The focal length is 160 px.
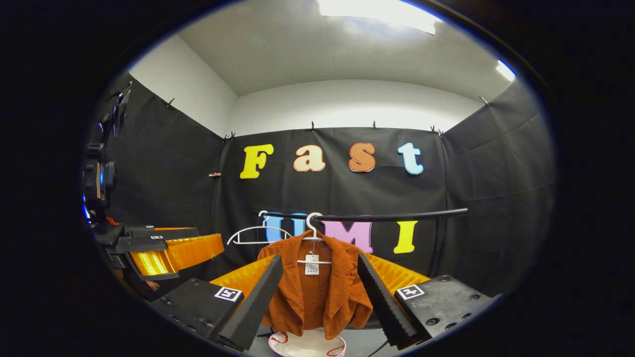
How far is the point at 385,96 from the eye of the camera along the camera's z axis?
1.72m

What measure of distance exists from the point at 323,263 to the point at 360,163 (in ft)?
2.70

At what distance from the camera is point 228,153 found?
3.980 feet

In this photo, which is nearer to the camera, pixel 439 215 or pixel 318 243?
pixel 439 215

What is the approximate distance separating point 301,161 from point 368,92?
1622mm

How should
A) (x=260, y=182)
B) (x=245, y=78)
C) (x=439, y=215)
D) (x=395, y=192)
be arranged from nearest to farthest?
(x=439, y=215) < (x=395, y=192) < (x=260, y=182) < (x=245, y=78)

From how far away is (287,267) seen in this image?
42.1cm

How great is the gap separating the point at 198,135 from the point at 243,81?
1550 mm

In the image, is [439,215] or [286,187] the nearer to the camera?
[439,215]

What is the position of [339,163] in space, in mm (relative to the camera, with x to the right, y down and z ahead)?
(150, -150, 1101)

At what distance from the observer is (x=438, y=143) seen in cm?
106.1

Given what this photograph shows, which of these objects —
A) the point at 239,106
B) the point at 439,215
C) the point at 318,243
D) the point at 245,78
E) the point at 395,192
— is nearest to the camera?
the point at 439,215

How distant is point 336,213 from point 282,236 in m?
0.41

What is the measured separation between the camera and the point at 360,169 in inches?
41.97

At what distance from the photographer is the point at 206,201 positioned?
984mm

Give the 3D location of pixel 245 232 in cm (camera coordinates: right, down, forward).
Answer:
(-53.5, 41.7, 101.6)

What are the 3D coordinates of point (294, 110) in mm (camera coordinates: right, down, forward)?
(-294, -1024, 1783)

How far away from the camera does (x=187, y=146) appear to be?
84.6 cm

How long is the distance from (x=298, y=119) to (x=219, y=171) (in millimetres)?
1115

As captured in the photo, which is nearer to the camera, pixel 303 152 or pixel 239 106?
pixel 303 152

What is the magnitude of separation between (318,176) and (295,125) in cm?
96.5

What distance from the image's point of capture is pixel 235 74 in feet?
5.00

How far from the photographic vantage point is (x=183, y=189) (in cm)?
79.1
